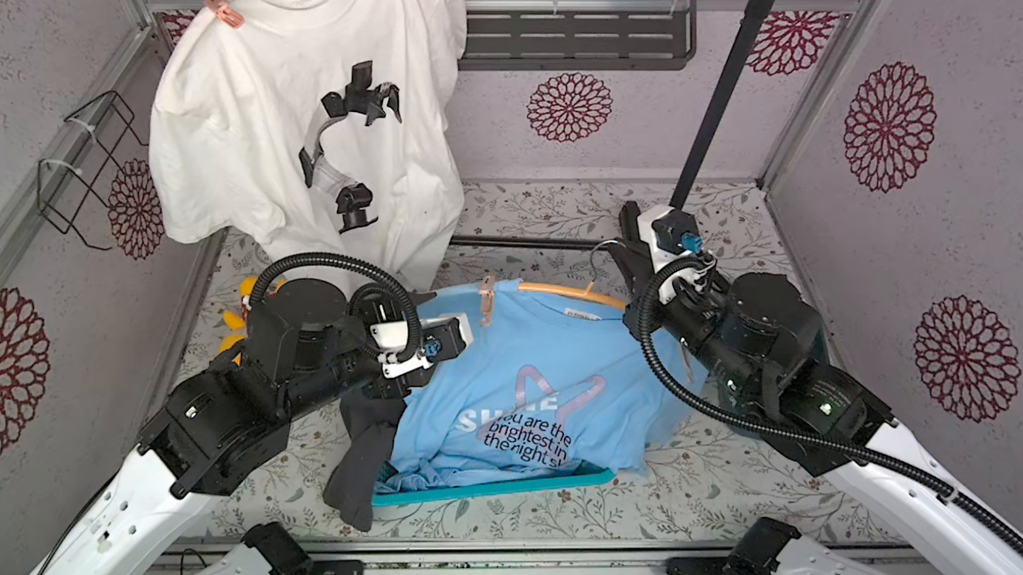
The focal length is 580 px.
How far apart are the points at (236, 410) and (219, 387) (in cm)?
2.9
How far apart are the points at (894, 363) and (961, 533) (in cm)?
58.9
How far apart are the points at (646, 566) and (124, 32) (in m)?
1.137
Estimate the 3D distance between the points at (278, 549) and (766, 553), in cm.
55.9
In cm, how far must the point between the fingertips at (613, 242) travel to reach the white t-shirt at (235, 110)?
45.6
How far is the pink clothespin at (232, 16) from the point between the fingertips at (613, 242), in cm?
46.8
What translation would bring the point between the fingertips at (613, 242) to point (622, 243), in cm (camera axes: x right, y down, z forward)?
0.4, 0.2, -2.0
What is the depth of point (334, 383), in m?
0.504
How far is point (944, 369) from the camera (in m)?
0.829
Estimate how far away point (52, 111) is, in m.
0.773
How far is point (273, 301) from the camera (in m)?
0.444
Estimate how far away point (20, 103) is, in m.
0.717
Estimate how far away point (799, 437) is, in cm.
46.9
